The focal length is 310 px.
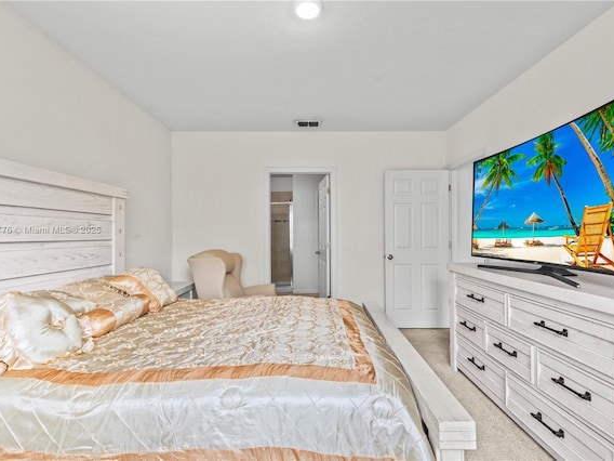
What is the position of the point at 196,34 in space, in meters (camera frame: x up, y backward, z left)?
(1.25, -2.00, 0.71)

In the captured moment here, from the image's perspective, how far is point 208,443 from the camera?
116cm

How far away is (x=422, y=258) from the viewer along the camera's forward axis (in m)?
3.87

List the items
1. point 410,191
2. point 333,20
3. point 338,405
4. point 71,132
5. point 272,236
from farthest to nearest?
point 272,236, point 410,191, point 71,132, point 333,20, point 338,405

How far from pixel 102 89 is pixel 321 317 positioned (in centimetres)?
254

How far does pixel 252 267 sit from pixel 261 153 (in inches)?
56.9

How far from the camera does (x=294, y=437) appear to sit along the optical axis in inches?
45.3

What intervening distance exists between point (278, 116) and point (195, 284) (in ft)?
6.48

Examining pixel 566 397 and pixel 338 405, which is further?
pixel 566 397

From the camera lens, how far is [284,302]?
2.43m

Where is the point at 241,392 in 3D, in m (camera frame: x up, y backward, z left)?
(-0.61, -1.19, 0.25)

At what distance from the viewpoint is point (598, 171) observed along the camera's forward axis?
1.59 meters

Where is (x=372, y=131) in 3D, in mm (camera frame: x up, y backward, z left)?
(1243, -3933, -822)

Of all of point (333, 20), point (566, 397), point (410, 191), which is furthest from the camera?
point (410, 191)

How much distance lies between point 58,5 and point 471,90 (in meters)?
3.08

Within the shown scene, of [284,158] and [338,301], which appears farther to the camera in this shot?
[284,158]

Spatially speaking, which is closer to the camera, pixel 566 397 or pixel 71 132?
pixel 566 397

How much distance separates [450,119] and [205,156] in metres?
2.94

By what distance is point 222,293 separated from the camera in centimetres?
304

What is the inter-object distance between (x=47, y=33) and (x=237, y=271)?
8.31 ft

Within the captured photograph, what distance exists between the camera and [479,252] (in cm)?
263

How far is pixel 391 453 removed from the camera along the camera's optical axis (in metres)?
1.13

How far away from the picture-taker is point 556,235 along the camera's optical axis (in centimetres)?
185
